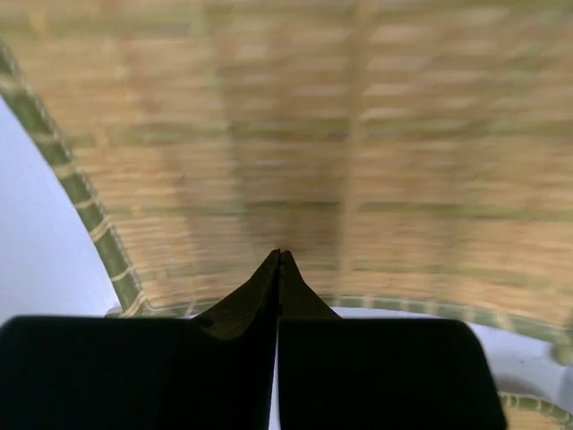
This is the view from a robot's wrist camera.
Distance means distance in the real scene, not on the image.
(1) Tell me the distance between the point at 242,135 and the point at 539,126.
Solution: 11.5 centimetres.
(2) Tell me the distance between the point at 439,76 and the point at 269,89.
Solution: 6.1 centimetres.
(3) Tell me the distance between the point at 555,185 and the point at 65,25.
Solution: 19.7 centimetres.
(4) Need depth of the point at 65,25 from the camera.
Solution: 11.8 centimetres.
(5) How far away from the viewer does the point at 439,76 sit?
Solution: 12.6 centimetres.
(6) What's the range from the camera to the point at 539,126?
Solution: 13.3 centimetres.
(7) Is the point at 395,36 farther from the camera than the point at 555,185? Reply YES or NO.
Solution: NO.
